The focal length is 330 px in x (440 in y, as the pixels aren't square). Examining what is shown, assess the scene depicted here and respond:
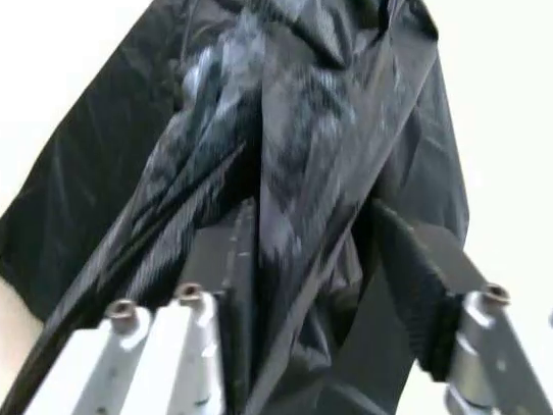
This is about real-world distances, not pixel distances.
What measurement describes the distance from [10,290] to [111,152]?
0.135m

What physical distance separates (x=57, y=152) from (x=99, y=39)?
0.086 m

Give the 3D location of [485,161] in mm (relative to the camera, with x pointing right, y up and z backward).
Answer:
(204, 34, -326)

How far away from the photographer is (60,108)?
295 mm

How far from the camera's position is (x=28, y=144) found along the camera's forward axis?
0.958 feet

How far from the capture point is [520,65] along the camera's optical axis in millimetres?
334

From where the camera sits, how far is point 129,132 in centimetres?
26.4

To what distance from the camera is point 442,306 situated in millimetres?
86

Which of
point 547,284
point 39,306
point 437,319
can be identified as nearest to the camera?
point 437,319

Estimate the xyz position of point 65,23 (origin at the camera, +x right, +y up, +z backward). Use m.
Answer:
(-0.189, 0.123, -0.299)

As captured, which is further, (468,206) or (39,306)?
(468,206)

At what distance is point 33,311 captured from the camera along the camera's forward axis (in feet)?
0.857

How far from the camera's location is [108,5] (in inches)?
11.92

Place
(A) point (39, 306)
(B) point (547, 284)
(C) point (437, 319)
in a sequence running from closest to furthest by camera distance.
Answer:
(C) point (437, 319) < (A) point (39, 306) < (B) point (547, 284)

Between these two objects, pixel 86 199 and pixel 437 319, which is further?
pixel 86 199

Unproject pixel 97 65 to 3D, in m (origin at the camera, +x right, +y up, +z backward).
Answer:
(-0.161, 0.096, -0.300)

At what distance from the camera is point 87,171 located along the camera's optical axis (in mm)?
268

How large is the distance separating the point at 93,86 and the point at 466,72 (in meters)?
0.348

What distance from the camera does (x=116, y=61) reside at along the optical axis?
0.932 ft

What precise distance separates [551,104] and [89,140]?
0.436m

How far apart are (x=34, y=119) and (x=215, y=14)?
17.7cm

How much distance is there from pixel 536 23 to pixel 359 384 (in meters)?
0.322

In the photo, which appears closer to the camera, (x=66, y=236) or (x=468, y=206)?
(x=66, y=236)
